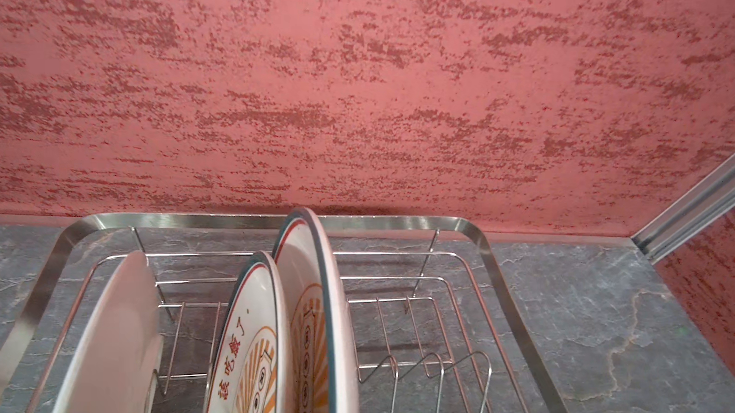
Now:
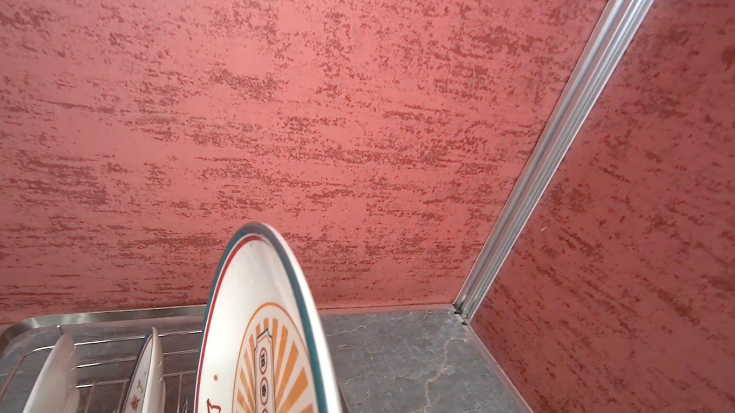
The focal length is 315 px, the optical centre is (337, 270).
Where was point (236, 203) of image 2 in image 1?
[366, 52]
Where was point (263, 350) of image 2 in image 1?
moved
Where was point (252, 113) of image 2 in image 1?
out of view
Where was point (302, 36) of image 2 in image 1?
out of view
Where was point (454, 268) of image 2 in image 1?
[664, 186]
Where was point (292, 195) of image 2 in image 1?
[459, 39]
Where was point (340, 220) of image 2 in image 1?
[523, 90]
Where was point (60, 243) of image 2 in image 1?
[124, 111]
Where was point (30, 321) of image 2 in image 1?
[94, 220]
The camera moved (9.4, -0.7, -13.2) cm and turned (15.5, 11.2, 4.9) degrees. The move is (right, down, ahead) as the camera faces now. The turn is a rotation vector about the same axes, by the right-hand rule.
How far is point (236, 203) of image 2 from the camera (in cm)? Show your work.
Match in image 1: (366, 52)
Lens distortion: small, but non-square pixels can throw off triangulation
Depth by eye: about 42.2 cm
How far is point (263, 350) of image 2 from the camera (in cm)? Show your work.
Match in image 1: it moved, so can't triangulate
Depth by eye: about 16.2 cm
